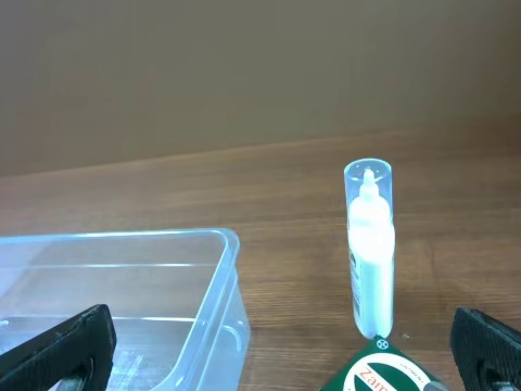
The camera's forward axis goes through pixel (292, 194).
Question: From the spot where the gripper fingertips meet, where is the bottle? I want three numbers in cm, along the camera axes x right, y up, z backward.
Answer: (4.7, 0.9, -12.1)

